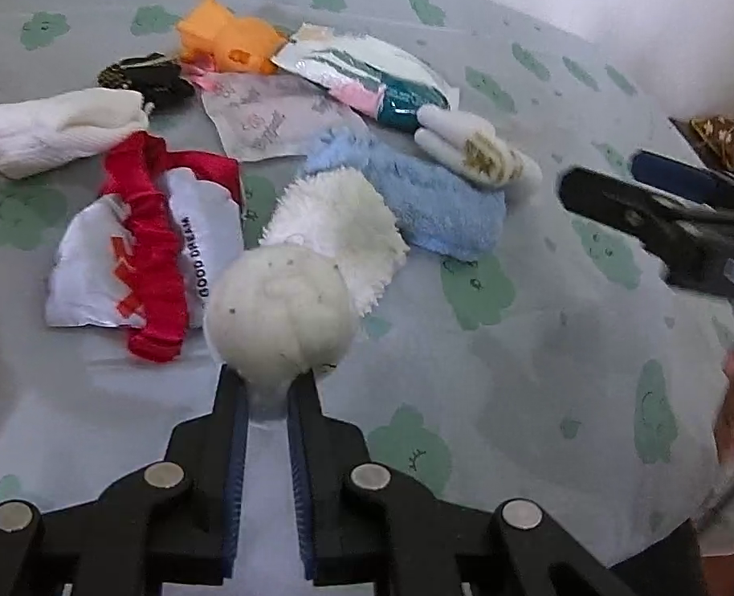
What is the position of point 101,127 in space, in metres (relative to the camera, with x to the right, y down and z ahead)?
(-0.125, -0.081, 0.201)

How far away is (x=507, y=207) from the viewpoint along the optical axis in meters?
0.314

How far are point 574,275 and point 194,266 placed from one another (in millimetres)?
228

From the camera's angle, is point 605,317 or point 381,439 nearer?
point 381,439

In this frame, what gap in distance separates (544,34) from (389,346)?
526 millimetres

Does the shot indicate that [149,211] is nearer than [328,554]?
No

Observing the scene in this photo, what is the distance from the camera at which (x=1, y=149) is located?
0.191 meters

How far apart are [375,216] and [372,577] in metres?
0.172

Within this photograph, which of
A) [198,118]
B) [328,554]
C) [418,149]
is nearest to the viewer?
[328,554]

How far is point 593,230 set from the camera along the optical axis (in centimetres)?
33.2

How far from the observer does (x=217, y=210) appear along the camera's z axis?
0.702ft

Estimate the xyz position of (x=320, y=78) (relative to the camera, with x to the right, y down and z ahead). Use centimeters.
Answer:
(-2.7, -14.1, 29.6)

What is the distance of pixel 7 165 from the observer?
198 millimetres

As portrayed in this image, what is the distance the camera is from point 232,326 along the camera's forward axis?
111mm

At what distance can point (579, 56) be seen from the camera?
54.6cm

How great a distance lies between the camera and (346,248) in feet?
0.710

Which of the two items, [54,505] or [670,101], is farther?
[670,101]

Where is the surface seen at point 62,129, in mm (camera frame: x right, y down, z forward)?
(-142, -78, 190)

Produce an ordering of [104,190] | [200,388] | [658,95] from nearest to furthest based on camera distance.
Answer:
[200,388]
[104,190]
[658,95]

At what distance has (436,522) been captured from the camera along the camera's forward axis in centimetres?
6.9

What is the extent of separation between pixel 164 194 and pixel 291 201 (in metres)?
0.060

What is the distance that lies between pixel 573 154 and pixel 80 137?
372 millimetres

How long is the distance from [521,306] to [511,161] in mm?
82
